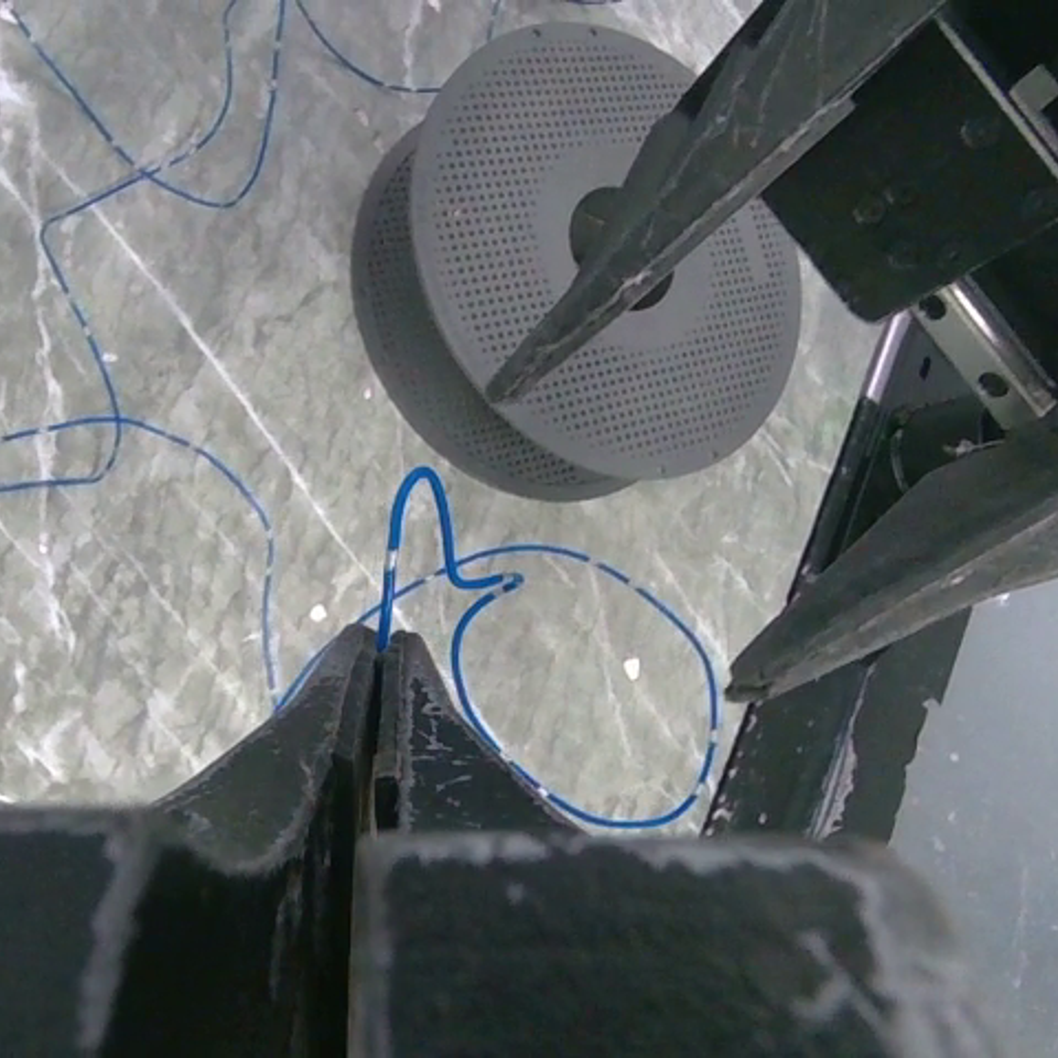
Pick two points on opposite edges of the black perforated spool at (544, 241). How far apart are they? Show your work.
Real size ≈ 18.3 cm
Endpoints: (450, 82), (681, 473)
Apparent size = √((681 − 450)² + (473 − 82)²) = 454 px
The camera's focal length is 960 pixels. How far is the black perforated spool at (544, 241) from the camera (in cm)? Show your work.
Distance from the camera = focal length × real size ÷ apparent size = 960 × 18.3 ÷ 454 = 38.7 cm
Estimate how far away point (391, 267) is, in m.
0.391
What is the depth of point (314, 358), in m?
0.409
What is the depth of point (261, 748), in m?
0.095
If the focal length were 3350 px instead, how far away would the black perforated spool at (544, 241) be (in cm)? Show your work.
Distance from the camera = focal length × real size ÷ apparent size = 3350 × 18.3 ÷ 454 = 135.0 cm
